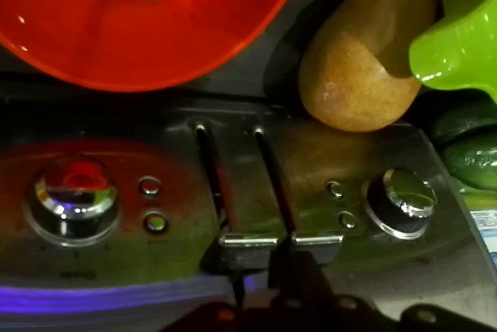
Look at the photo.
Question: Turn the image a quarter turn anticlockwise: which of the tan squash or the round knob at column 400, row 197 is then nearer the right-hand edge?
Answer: the round knob

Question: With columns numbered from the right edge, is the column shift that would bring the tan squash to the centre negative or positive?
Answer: positive

